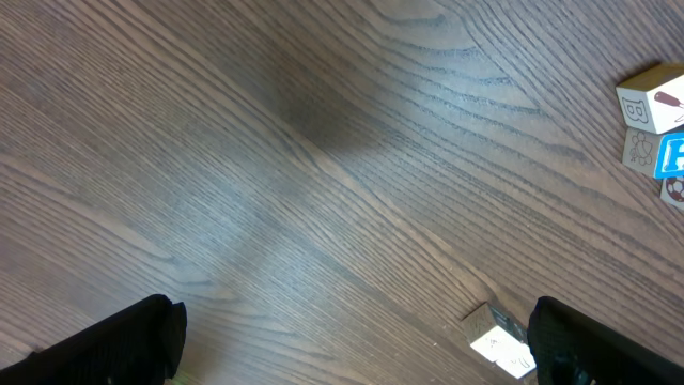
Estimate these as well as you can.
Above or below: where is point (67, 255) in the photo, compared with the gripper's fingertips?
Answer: above
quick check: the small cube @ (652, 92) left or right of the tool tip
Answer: right
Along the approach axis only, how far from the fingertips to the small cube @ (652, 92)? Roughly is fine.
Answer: 14 cm
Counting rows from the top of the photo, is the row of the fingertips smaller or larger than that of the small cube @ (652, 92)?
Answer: larger
